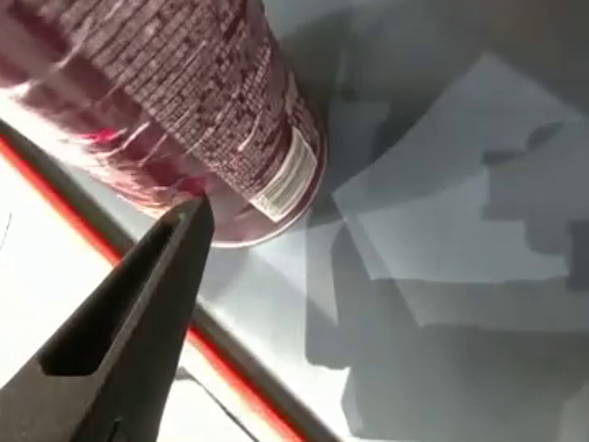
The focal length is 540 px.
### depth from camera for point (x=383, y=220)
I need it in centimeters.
19.9

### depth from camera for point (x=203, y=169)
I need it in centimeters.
14.1

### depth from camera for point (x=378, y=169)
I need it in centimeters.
20.4

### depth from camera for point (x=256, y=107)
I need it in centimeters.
14.0

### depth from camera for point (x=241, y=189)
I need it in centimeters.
15.9

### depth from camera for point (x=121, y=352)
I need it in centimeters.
8.5

